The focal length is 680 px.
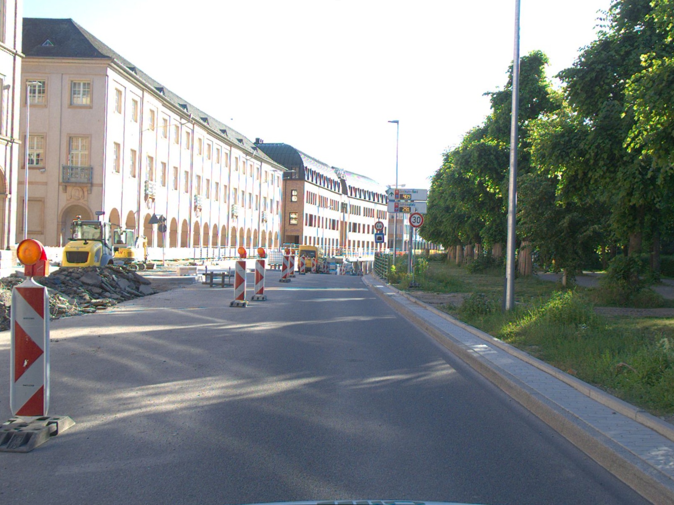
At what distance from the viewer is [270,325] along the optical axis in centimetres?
1397

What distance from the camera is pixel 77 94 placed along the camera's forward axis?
4651 cm

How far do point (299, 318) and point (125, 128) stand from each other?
3830 centimetres

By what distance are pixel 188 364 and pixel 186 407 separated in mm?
2615

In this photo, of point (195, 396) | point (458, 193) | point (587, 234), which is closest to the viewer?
point (195, 396)

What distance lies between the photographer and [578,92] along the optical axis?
21681mm

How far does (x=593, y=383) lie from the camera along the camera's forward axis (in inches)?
280

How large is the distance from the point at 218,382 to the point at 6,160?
2960 cm

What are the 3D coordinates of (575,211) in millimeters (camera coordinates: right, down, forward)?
(9837, -1637, 28092)

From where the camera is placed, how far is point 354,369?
29.3 feet

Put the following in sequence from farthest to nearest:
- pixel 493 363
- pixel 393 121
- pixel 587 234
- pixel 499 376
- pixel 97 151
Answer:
pixel 97 151
pixel 393 121
pixel 587 234
pixel 493 363
pixel 499 376

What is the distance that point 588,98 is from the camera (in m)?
21.7

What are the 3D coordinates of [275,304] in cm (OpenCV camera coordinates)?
(-172, 139, 1901)

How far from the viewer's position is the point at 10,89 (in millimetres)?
33068

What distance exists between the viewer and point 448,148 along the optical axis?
62.9 meters

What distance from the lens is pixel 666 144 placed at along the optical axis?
14.8 m

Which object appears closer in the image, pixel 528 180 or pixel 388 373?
pixel 388 373

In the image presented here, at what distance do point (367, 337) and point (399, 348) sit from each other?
1.44 meters

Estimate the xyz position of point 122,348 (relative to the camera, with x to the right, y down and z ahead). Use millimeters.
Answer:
(-3271, 1392, 10373)

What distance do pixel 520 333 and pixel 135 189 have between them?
45.2 m

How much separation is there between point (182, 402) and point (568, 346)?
5.13 meters

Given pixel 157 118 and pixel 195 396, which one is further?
pixel 157 118

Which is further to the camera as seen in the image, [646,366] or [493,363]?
[493,363]
